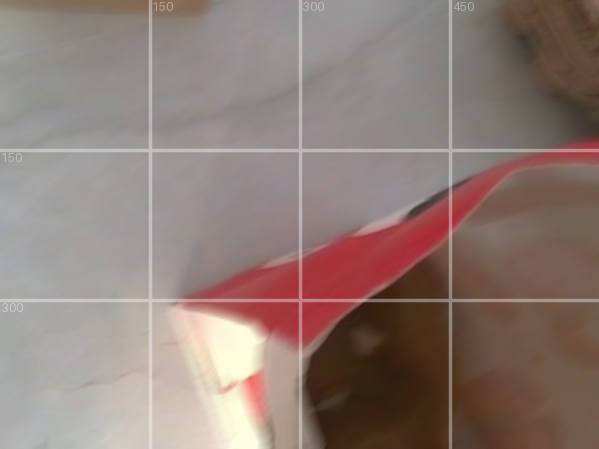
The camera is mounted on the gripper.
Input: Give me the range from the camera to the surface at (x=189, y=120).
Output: 34.5 cm
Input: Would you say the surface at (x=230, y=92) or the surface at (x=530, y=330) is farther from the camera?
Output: the surface at (x=230, y=92)
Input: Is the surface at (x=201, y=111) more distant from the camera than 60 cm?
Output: no
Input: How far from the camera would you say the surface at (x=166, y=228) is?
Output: 33.6 cm
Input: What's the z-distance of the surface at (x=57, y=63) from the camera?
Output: 33.2 cm
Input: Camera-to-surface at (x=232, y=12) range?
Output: 35.7 cm
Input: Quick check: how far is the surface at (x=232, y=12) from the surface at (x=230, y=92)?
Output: 4.3 cm
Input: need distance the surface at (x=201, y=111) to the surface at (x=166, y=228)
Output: 6.2 cm
